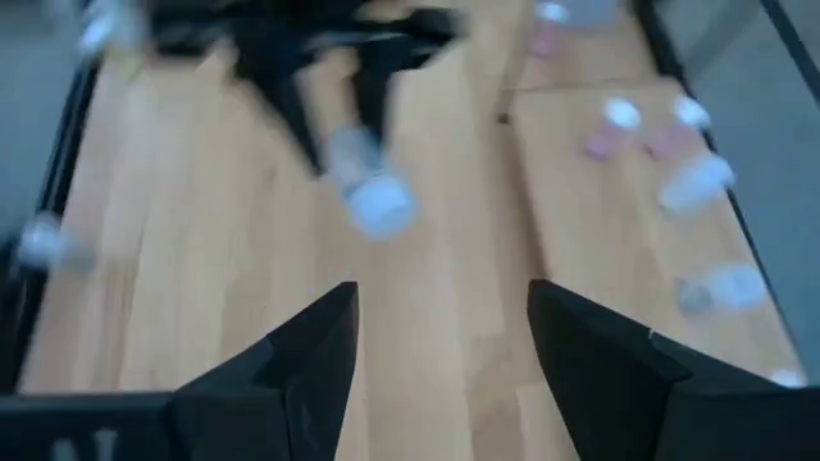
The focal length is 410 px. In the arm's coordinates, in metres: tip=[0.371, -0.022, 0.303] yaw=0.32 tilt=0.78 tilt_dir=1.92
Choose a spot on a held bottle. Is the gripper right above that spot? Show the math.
Held bottle: pixel (365, 192)
Spot straight below the gripper: (426, 379)
Offset right in the picture ≈ -0.033 m
Offset up in the picture ≈ 0.074 m
Picture right, in the arm's axes = (cos(yaw), sin(yaw)) = (cos(0.32), sin(0.32)) = (0.949, 0.315)
Picture up, in the arm's axes = (-sin(yaw), cos(yaw)) = (-0.315, 0.949)
Move = offset right × picture right + offset up × picture up = -0.033 × (0.949, 0.315) + 0.074 × (-0.315, 0.949) = (-0.055, 0.060) m
New position = tip + move = (0.371, -0.022) + (-0.055, 0.060) = (0.316, 0.038) m
Length of the move = √((-0.055)² + 0.060²) = 0.081 m
Lined up (within 0.02 m)? 0.081 ≥ 0.02, so no
